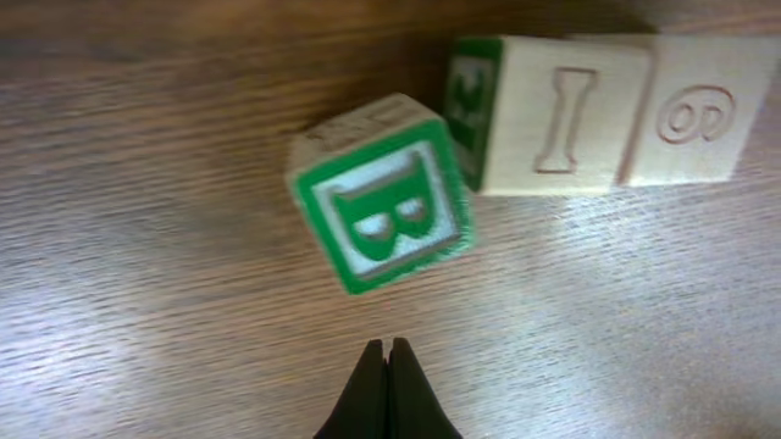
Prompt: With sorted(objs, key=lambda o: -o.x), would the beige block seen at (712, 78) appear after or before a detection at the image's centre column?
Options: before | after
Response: before

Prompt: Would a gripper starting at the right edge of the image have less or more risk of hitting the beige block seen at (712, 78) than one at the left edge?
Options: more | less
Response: more

